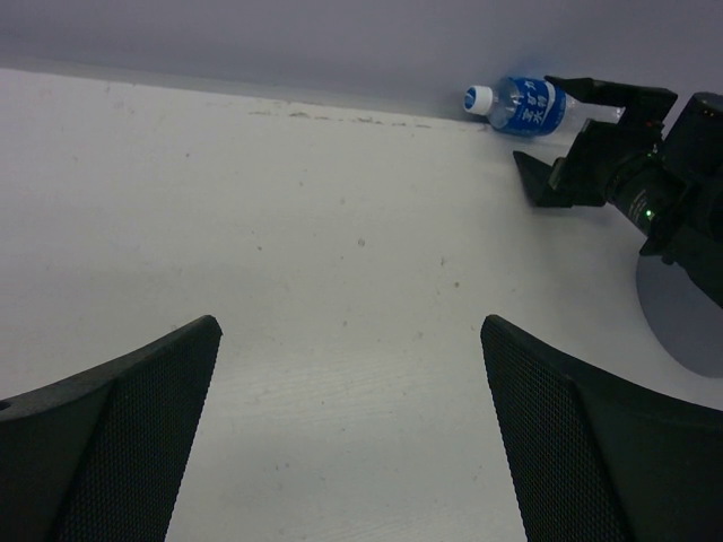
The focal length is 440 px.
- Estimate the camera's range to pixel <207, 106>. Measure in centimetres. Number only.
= 42.4
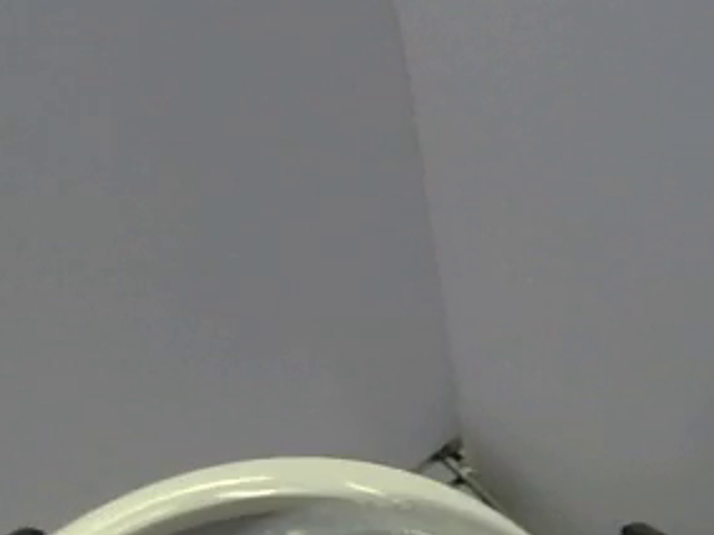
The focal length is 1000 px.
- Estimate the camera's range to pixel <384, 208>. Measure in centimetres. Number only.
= 61.7
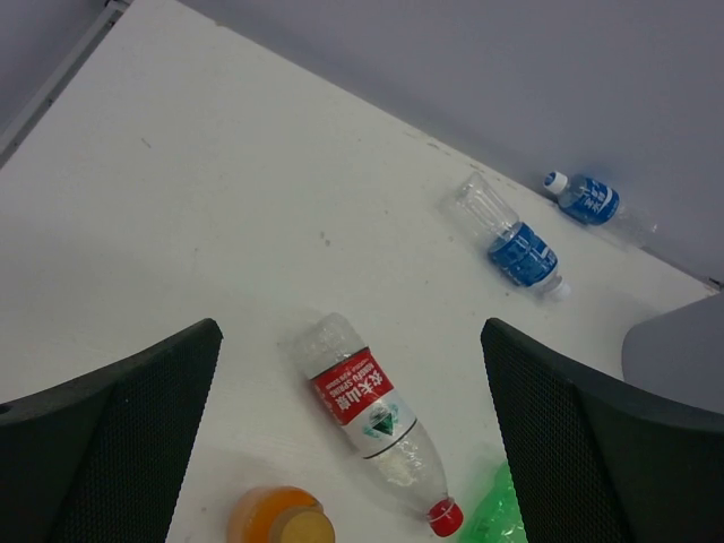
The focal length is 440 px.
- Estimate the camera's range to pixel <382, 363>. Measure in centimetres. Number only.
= 48.1
